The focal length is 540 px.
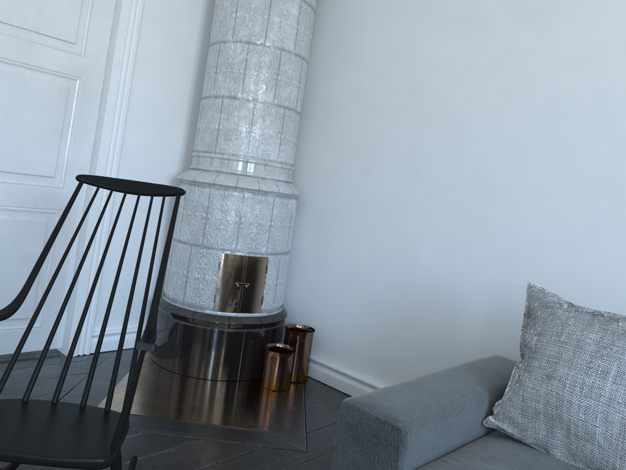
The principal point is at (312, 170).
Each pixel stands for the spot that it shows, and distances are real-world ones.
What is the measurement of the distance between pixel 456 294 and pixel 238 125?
4.70 ft

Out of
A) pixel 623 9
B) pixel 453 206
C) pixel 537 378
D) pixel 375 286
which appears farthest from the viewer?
pixel 375 286

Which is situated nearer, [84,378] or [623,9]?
[623,9]

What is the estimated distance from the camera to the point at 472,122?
2.62 meters

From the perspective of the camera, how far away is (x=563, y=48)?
237 cm

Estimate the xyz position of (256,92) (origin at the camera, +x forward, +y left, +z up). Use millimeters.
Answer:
(2970, 312, 434)

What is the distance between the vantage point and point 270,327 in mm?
2994

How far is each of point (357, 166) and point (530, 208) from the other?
101 centimetres

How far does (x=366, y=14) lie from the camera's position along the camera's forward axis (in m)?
3.17

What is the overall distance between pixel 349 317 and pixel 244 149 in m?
1.10

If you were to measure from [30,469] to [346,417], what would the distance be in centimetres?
113

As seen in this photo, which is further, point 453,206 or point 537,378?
point 453,206

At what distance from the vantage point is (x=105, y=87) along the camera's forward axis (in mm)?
2969

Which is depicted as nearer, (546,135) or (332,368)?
(546,135)

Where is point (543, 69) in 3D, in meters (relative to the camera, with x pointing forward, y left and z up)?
(2.42, -1.04, 0.46)

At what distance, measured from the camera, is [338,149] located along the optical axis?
318cm

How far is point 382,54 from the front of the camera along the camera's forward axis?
3051mm

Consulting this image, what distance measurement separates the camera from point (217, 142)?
2.98m

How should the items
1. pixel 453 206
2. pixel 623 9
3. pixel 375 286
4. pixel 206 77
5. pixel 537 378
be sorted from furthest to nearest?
1. pixel 206 77
2. pixel 375 286
3. pixel 453 206
4. pixel 623 9
5. pixel 537 378

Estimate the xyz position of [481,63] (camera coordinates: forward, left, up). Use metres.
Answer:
(2.63, -0.82, 0.52)

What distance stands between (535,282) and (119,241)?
2201 millimetres

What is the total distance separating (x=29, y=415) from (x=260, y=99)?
1.92m

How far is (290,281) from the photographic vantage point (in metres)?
3.31
